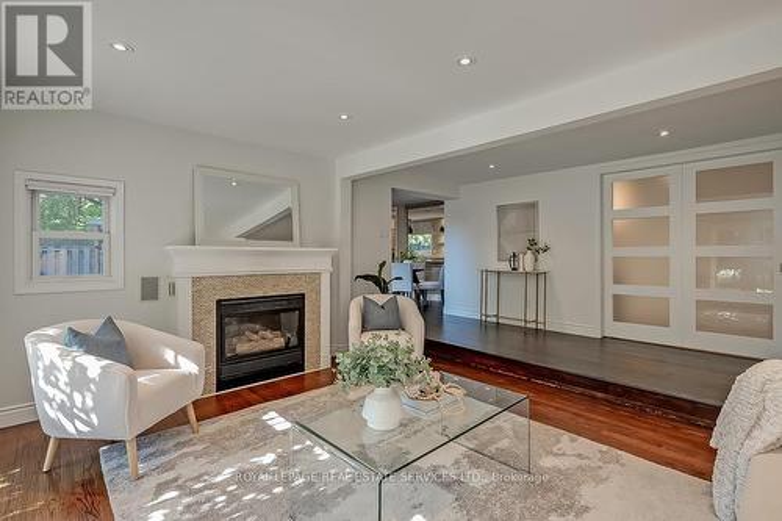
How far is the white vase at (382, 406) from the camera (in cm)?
209.4
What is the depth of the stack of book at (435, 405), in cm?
237.7
